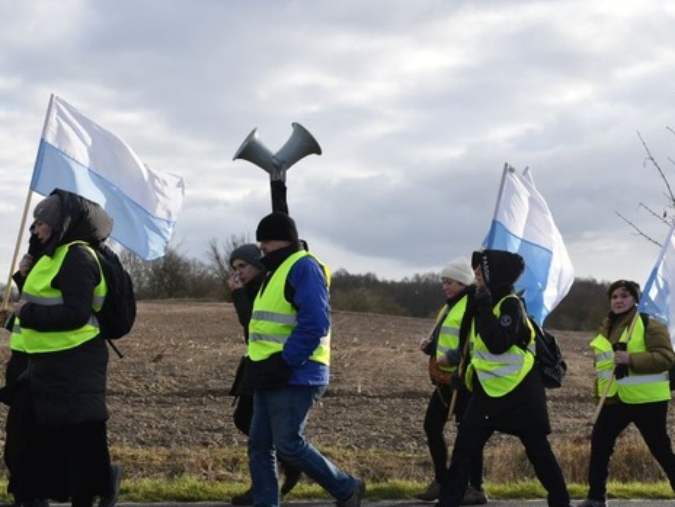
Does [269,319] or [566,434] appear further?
[566,434]

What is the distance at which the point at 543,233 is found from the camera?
1117 centimetres

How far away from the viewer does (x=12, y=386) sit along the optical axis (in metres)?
7.49

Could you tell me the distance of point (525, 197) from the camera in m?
11.2

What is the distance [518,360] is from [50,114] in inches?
173

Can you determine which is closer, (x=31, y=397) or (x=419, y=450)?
(x=31, y=397)

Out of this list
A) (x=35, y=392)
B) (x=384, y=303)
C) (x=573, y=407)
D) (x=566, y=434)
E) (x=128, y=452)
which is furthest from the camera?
(x=384, y=303)

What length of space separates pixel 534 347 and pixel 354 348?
2504 cm

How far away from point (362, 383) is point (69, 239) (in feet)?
59.4

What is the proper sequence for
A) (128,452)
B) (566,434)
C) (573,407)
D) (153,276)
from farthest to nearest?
(153,276) > (573,407) > (566,434) > (128,452)

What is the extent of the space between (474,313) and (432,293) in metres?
63.7

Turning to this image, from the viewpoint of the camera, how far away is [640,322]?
30.5ft

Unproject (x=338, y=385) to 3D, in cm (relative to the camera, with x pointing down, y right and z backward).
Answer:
(259, 1, -2453)

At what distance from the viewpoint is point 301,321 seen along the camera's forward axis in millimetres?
7441

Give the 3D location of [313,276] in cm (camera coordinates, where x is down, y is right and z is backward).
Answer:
(14, -15, -754)

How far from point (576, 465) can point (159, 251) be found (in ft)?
19.0

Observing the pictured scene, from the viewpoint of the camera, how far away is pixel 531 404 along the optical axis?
8.08 m

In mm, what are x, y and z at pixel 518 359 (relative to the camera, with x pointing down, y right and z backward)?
(683, 1169, -8120)

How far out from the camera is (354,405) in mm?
21363

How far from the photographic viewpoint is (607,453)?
9.18 m

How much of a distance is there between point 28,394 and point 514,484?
469cm

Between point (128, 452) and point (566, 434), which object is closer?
point (128, 452)

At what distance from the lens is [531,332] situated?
824cm
